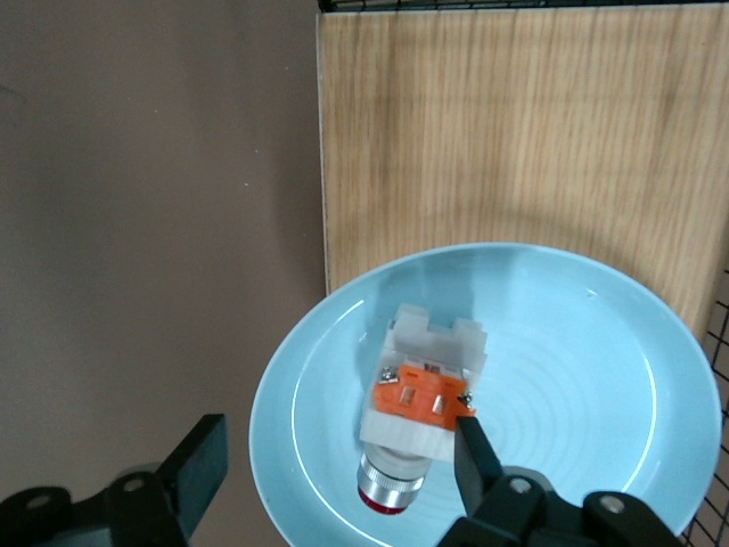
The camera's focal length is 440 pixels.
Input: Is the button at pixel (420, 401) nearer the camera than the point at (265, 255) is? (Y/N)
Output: Y
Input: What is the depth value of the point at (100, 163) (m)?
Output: Around 0.319 meters
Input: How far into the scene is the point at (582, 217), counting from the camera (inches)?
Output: Around 6.5 inches
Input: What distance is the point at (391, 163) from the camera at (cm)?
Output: Around 16.2 centimeters
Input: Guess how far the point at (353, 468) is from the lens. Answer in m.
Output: Around 0.204 meters
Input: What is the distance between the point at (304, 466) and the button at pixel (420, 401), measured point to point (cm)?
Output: Around 7.9 centimeters
